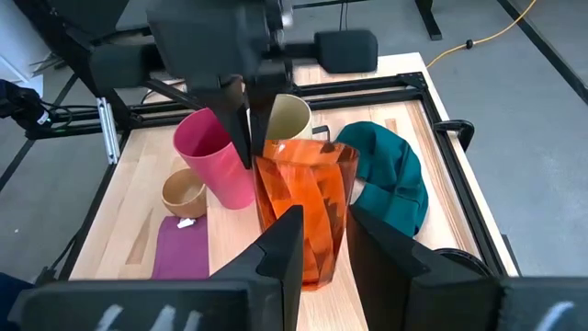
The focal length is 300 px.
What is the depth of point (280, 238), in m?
0.076
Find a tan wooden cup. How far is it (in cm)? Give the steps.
Location: (185, 188)
Edges: (184, 169), (184, 217)
Size in pixels = 217 - 169 = 48 px
Physical size ≈ 9.4 cm
Depth = focal length * physical size / size in pixels = 300 * 9.4 / 48 = 58.8 cm
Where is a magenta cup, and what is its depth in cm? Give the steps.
Location: (203, 143)
Edges: (185, 119), (247, 204)
Size in pixels = sqrt((247 - 185)^2 + (204 - 119)^2) = 105 px
Physical size ≈ 13.7 cm
Depth = focal length * physical size / size in pixels = 300 * 13.7 / 105 = 39.1 cm
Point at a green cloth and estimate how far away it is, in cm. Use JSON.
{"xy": [392, 199], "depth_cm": 51.0}
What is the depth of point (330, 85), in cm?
74.9
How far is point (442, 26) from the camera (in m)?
2.343
